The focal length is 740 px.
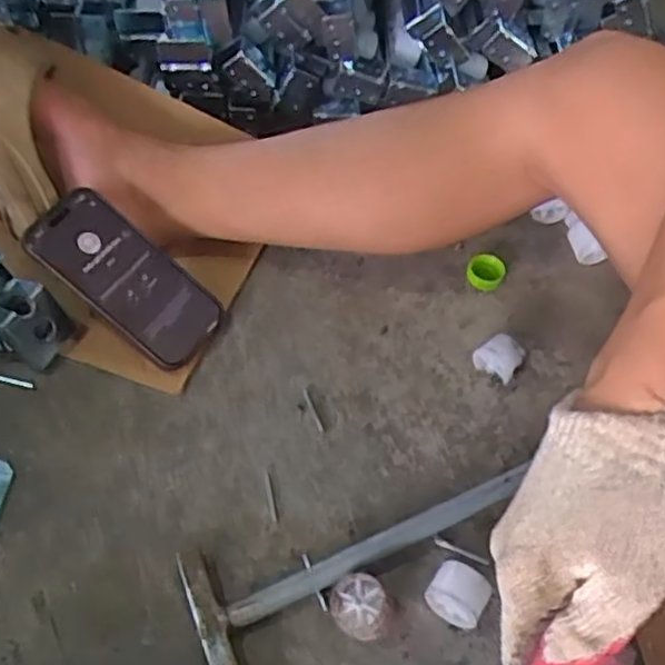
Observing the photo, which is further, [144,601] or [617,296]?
[617,296]

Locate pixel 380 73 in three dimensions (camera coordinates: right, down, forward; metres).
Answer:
(0.044, -0.235, 0.674)

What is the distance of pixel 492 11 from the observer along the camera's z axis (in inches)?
24.79

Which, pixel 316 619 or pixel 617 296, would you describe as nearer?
pixel 316 619

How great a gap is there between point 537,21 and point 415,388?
38.0 centimetres

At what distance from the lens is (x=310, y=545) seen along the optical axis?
49.4 cm

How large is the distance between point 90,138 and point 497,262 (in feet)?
1.149

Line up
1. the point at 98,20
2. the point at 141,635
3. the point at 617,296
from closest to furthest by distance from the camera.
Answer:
the point at 141,635
the point at 617,296
the point at 98,20

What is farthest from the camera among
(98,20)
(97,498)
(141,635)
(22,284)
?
(98,20)

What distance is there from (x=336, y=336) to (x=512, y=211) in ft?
0.552

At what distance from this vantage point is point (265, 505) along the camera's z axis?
19.91 inches

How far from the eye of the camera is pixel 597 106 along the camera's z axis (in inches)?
20.53

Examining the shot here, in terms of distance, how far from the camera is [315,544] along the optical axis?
494 millimetres

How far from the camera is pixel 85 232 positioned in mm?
556

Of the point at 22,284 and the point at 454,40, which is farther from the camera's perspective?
the point at 454,40

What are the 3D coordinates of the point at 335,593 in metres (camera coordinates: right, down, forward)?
(0.002, 0.158, 0.451)

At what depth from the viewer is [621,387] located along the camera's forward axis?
0.324 meters

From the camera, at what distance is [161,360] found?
1.826ft

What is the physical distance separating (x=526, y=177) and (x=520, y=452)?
7.93 inches

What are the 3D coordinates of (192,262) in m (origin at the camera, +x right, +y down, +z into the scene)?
(-0.119, -0.059, 0.634)

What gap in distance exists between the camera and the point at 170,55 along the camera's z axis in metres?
0.649

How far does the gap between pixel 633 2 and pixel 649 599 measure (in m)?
0.522

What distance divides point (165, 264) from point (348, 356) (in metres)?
0.160
